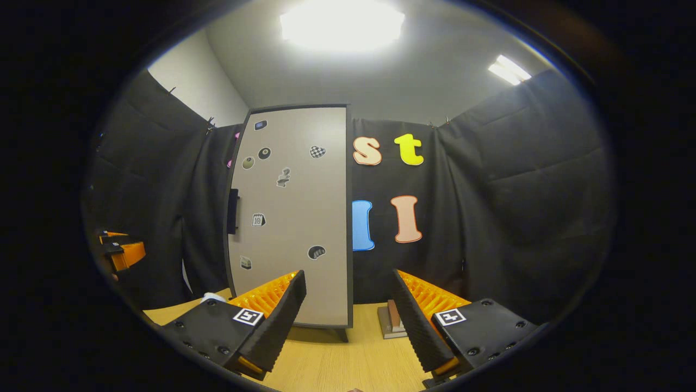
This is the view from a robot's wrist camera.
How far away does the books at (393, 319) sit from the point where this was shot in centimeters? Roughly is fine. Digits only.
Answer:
48
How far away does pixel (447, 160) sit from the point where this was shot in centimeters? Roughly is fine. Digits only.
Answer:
96
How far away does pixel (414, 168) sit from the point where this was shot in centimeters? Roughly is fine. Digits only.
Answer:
105
